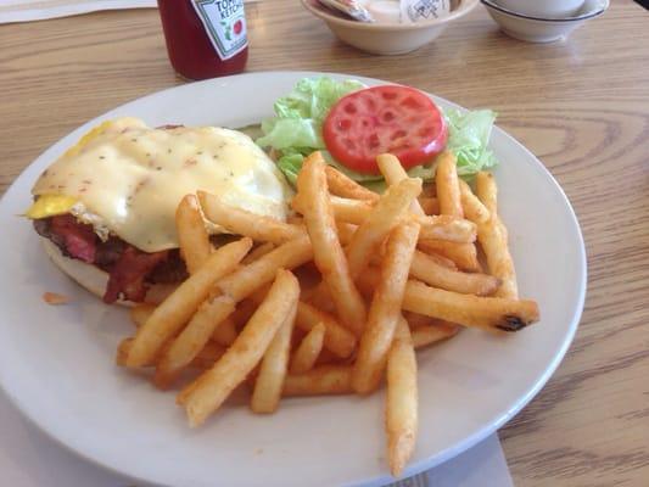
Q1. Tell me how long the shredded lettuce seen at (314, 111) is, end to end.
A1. 14.2 centimetres

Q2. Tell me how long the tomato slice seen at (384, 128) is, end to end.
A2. 7.6 centimetres

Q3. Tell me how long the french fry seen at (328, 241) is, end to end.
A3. 8.3 centimetres

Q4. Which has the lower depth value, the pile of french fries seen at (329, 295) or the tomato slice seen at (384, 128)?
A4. the pile of french fries

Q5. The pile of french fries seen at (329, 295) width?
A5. 19.0 centimetres

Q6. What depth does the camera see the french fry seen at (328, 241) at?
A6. 44.0 centimetres

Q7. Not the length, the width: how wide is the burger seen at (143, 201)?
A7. 12.7 centimetres

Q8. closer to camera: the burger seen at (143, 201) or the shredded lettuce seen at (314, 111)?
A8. the burger

